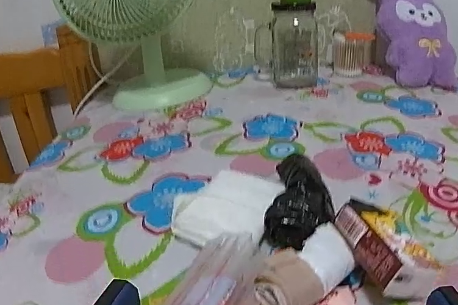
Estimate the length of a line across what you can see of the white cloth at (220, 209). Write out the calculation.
Physical size ≈ 7.0 cm
Endpoints: (175, 199), (263, 220)
Size in the image = √((263 − 175)² + (220 − 199)²) = 90 px
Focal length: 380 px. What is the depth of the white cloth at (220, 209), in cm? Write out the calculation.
Depth = focal length × physical size ÷ size in the image = 380 × 7.0 ÷ 90 = 29.6 cm
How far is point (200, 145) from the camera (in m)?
0.434
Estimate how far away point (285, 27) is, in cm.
54.9
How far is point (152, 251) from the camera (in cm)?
27.9
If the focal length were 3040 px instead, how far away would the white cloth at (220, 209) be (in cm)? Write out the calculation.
Depth = focal length × physical size ÷ size in the image = 3040 × 7.0 ÷ 90 = 236.4 cm
